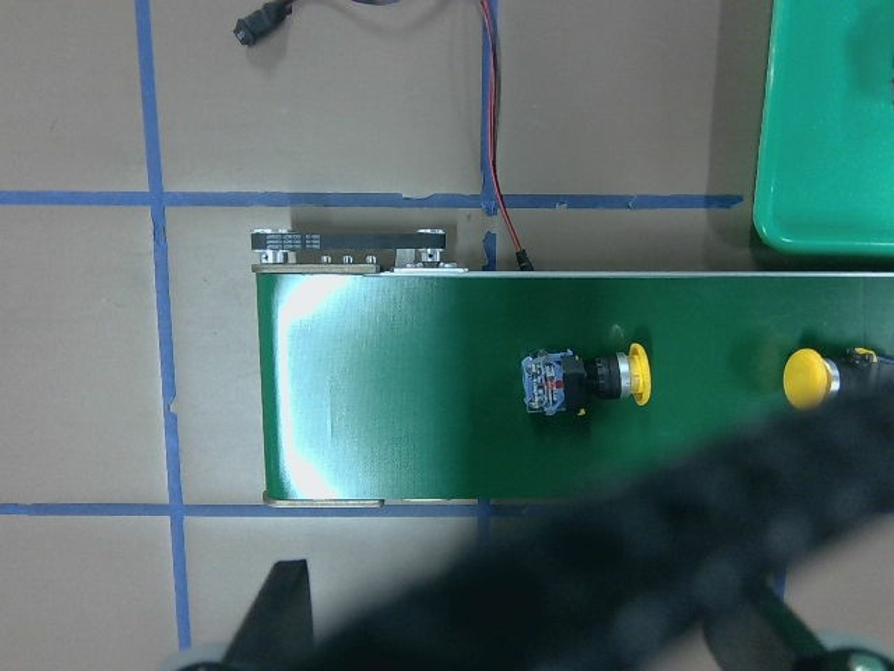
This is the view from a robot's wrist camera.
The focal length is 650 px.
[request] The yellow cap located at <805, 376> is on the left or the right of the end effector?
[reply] right
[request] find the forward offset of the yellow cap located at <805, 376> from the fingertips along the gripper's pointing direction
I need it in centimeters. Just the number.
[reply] 25.7
